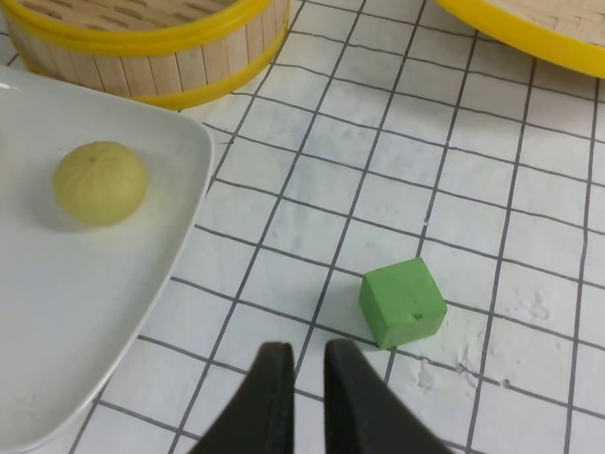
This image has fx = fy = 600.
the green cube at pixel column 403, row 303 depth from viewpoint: 30.8 centimeters
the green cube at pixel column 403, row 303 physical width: 4.3 centimeters
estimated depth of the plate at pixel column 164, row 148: 40.3 centimeters
